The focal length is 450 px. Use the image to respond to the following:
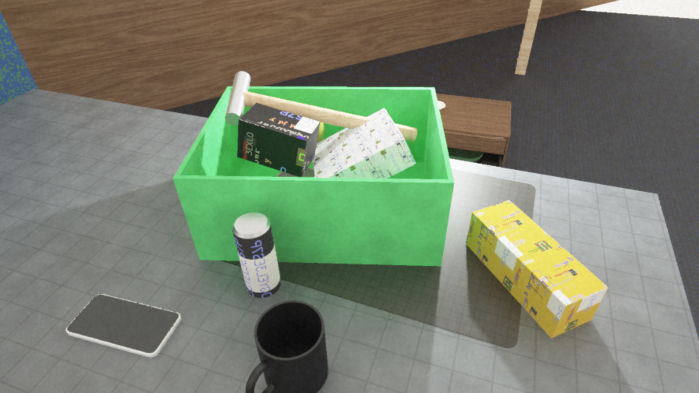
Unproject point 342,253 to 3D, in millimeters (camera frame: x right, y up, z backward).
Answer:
(-11, -91, -727)

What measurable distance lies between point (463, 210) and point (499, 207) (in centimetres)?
11.1

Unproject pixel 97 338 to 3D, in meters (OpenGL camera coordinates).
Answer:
(-0.352, -0.199, -0.632)

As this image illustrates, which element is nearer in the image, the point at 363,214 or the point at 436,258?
the point at 363,214

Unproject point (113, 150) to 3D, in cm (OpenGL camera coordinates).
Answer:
(-53.5, 10.4, -102.5)

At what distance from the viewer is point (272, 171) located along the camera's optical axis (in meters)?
0.94

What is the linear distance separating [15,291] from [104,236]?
0.15 meters

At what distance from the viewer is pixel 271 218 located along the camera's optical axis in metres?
0.69

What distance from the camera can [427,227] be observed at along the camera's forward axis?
0.68 m

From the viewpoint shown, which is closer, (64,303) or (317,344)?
(317,344)

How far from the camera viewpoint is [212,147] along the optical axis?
2.575 ft

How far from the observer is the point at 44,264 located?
0.76 meters

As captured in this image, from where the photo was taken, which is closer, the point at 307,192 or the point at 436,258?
the point at 307,192

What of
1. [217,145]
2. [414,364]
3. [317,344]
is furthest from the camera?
[217,145]

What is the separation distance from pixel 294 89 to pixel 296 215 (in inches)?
11.90

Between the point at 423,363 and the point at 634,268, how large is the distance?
39.3 cm

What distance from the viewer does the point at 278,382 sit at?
54.1 centimetres

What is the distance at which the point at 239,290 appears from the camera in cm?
70.5

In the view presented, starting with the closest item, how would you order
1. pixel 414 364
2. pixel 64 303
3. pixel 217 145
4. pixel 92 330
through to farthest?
pixel 414 364, pixel 92 330, pixel 64 303, pixel 217 145

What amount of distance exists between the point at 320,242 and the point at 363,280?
9.1cm

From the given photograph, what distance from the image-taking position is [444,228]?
68.3cm

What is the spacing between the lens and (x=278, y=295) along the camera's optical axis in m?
0.69

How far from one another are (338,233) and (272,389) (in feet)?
0.80
